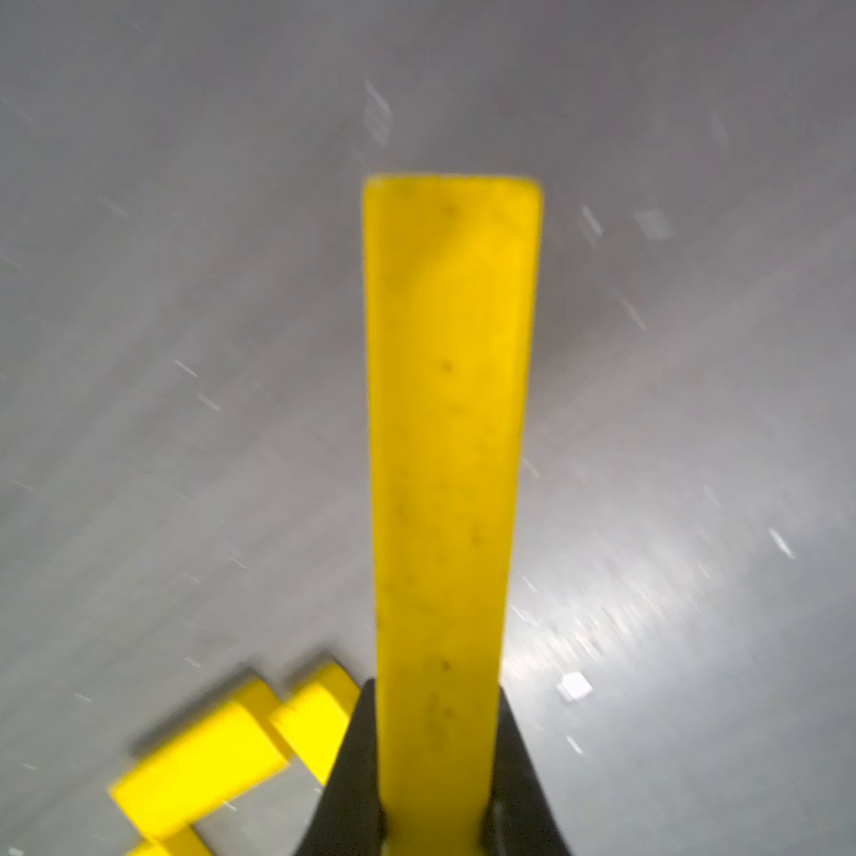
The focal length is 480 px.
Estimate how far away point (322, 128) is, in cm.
14.7
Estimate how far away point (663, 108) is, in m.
0.127
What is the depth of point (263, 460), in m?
0.176
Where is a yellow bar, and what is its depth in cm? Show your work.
Pixel: (230, 750)
Edges: (183, 732), (231, 798)
Size in the image = sqrt((231 - 183)^2 + (798 - 732)^2) = 82 px
Physical size ≈ 3.2 cm
Depth = focal length * physical size / size in the image = 480 * 3.2 / 82 = 18.7 cm
